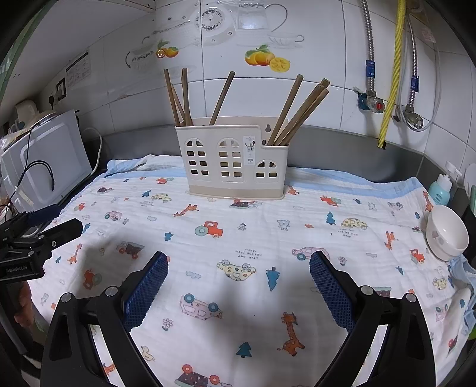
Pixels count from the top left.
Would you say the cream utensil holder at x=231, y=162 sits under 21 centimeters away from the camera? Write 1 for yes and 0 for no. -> 0
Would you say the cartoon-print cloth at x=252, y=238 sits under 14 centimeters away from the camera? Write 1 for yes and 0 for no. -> 0
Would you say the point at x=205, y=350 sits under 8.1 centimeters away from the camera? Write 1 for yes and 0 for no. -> 0
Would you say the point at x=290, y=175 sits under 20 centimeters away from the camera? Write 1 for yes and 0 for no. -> 0
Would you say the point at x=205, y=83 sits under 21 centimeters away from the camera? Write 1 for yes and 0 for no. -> 0
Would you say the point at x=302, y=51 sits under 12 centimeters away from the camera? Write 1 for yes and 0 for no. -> 0
